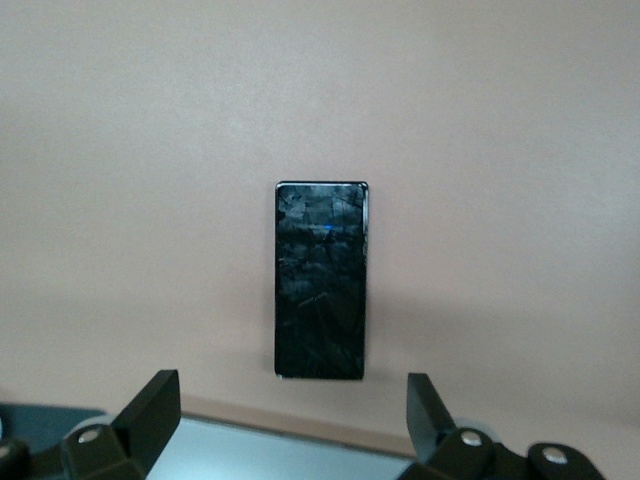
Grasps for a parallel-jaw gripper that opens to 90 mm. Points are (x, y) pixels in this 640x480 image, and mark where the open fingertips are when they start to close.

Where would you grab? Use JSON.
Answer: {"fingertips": [[264, 279], [378, 281]]}

